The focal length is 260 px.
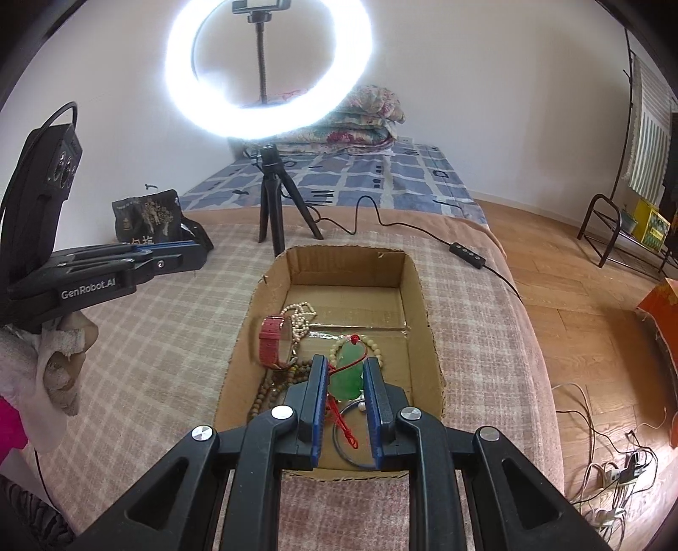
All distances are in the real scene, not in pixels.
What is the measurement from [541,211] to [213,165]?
2.03 metres

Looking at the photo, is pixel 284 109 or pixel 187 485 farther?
pixel 284 109

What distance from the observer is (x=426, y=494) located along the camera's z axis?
0.152 feet

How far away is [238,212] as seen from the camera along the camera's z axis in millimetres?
570

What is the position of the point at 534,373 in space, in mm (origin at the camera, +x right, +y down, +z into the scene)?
(244, 100, 251)

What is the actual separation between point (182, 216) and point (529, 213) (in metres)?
1.92

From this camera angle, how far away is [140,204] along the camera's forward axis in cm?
35.6

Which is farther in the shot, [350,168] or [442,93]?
[442,93]

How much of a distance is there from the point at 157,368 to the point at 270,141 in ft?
1.11

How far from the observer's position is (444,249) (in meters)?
0.44

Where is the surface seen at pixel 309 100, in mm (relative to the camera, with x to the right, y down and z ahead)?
(-37, -234, 249)

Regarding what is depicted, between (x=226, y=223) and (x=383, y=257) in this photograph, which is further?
(x=226, y=223)

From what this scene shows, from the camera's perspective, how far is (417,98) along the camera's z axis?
1.14 m

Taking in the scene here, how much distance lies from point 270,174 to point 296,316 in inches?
8.07

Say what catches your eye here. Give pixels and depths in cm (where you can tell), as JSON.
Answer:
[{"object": "dark bangle", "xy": [345, 444]}, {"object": "open cardboard box", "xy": [417, 296], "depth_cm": 27.9}, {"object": "red-strapped watch", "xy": [275, 343], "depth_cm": 23.5}, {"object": "green jade pendant", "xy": [348, 376], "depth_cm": 12.1}, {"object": "wooden floor", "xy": [573, 331]}]

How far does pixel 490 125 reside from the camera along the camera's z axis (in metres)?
1.13

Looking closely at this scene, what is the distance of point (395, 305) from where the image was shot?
0.33 m

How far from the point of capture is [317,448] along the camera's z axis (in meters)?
0.07
